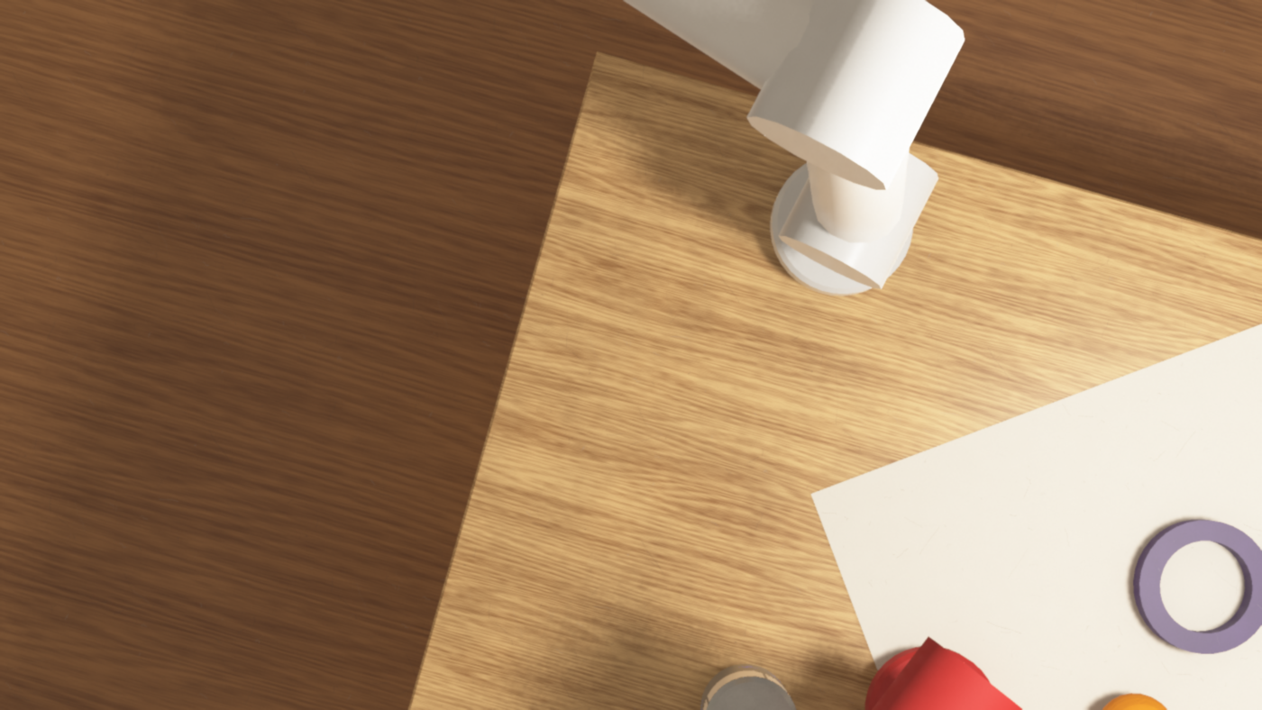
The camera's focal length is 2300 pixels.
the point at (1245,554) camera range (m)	1.9
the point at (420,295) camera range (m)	2.6
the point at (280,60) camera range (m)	2.6
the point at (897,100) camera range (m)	1.3
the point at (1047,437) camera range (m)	1.9
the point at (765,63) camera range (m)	1.3
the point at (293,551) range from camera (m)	2.6
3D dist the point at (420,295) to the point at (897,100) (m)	1.4
